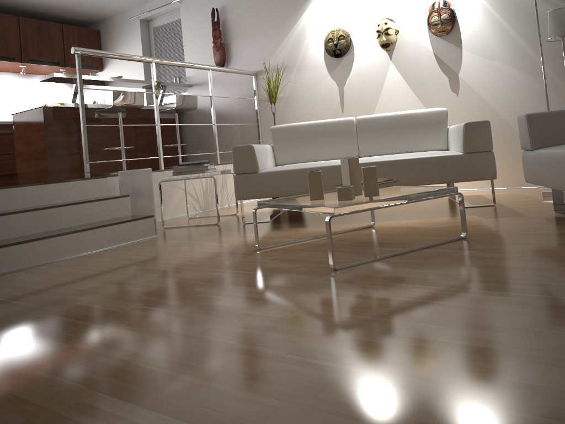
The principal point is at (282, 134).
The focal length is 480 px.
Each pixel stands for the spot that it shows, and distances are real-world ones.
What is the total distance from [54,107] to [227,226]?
2623 millimetres

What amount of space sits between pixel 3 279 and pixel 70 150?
287 centimetres

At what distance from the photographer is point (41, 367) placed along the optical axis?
123 centimetres

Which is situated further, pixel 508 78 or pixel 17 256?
pixel 508 78

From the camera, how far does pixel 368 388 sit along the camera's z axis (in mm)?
964

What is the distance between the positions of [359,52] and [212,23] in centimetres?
206

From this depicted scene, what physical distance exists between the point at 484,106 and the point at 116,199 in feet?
10.4

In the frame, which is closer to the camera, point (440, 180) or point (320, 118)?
point (440, 180)

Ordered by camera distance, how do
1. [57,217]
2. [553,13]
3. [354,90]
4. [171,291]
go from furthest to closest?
[354,90] > [553,13] > [57,217] > [171,291]

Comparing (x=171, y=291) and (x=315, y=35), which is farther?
(x=315, y=35)

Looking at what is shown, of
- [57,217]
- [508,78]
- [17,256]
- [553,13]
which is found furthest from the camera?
[508,78]

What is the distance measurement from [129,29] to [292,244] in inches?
215

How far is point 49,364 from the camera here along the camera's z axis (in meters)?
1.25

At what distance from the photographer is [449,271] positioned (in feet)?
5.78

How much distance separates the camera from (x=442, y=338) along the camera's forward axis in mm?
1172

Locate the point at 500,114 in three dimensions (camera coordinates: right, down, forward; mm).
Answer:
(1887, -174, 4189)

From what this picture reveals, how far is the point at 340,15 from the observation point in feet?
16.6

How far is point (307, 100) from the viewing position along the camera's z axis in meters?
5.33

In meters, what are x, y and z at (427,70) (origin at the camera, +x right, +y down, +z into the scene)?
(1.37, -0.60, 4.55)

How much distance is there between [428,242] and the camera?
90.2 inches

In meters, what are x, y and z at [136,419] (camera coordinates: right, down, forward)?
(-0.28, 0.55, 0.93)

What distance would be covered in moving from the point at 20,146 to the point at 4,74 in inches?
89.8

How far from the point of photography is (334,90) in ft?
16.8
